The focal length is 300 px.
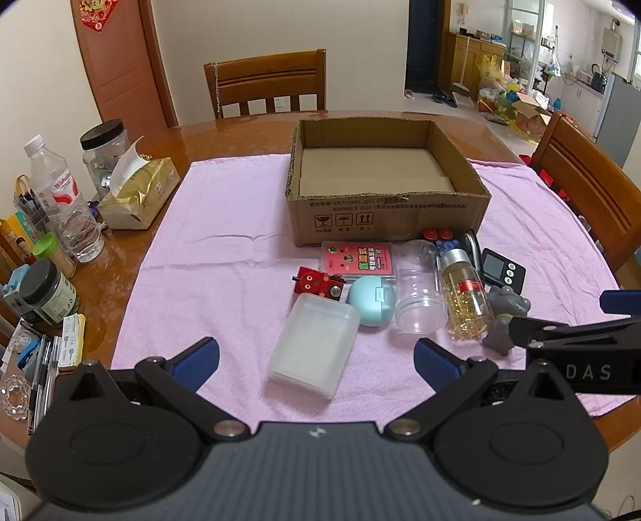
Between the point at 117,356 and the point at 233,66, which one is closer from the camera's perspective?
the point at 117,356

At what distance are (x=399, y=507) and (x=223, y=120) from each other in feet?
2.690

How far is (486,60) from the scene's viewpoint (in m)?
2.549

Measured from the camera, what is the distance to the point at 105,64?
1.079 m

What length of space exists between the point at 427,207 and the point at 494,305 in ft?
0.449

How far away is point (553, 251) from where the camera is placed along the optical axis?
35.1cm

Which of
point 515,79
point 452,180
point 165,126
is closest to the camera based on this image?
point 452,180

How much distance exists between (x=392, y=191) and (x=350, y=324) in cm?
24.4

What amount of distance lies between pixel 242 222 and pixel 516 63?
444.1 cm

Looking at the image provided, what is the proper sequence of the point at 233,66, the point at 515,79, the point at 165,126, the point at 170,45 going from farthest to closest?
1. the point at 515,79
2. the point at 165,126
3. the point at 170,45
4. the point at 233,66

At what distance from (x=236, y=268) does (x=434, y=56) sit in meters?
4.280

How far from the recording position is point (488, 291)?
0.321 metres

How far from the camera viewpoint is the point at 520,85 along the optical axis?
2630mm

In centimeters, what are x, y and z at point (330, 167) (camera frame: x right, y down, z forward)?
(2.2, -16.9, 47.4)

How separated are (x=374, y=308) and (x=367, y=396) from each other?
8.8 centimetres

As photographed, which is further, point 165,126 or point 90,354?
point 165,126

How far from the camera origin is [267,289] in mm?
339

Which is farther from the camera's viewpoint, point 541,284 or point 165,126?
point 165,126

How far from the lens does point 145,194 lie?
0.405 meters

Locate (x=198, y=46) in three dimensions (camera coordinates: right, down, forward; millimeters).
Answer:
(-839, -1591, 1559)

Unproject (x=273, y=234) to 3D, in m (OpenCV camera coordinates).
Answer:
(-0.059, -0.048, 0.396)

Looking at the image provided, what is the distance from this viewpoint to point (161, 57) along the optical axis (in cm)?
155.8

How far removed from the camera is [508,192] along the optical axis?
444mm
